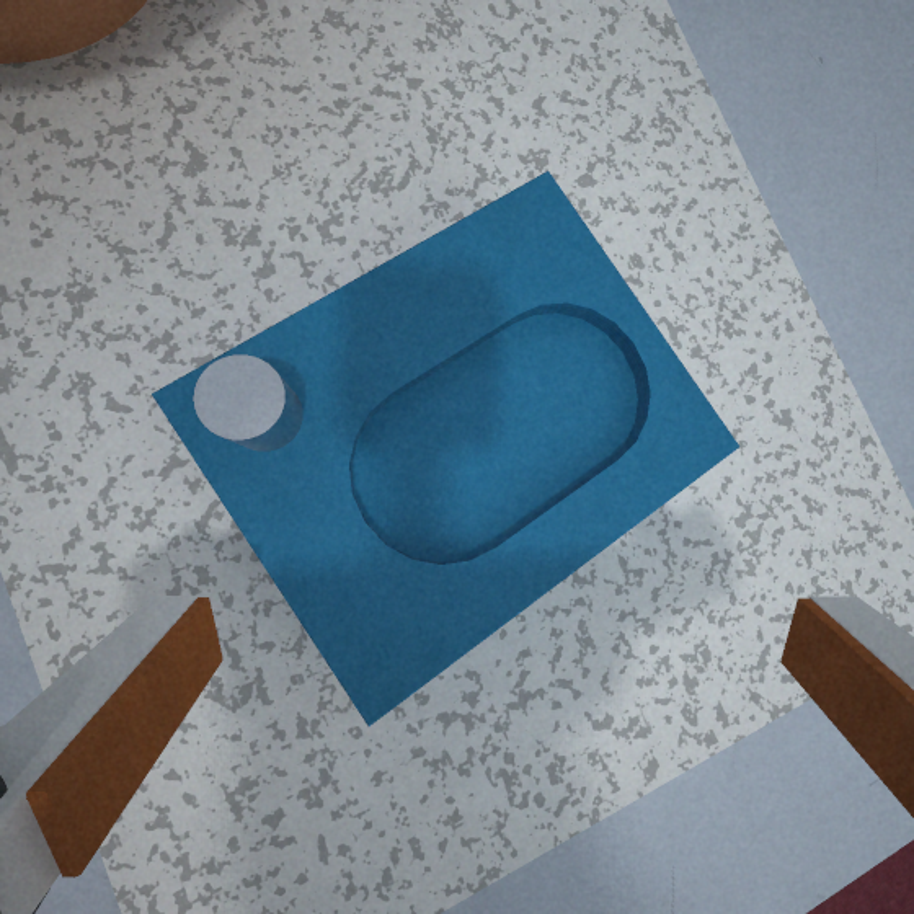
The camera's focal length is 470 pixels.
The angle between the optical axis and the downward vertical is 10°.
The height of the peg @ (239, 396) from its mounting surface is 1.8 cm.
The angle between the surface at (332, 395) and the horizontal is 0°.
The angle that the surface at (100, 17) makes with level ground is 63°.
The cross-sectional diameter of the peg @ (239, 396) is 1.8 cm.
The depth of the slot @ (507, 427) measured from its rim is 0.7 cm.
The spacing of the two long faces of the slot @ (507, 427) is 4.6 cm.
